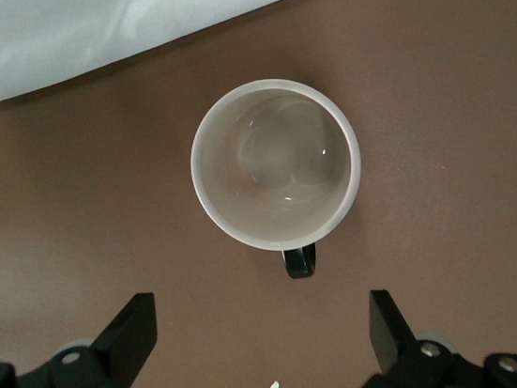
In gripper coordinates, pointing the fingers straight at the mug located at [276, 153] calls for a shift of 0.3 cm to the right and 5.3 cm up.
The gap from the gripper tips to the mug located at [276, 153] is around 13.9 cm.
